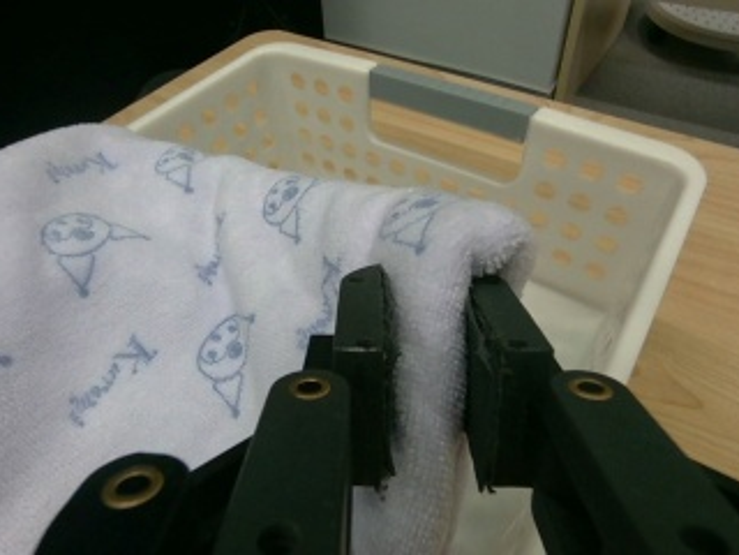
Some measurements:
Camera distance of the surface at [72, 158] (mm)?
Looks like 169 millimetres.
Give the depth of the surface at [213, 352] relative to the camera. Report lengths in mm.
It's 126 millimetres away.
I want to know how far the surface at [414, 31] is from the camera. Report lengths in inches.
Roughly 53.3 inches.
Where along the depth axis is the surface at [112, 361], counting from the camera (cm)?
I'd estimate 12.6 centimetres.
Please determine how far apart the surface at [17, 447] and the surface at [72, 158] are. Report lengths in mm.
99 millimetres or so.
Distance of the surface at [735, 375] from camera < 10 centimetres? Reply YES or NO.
NO
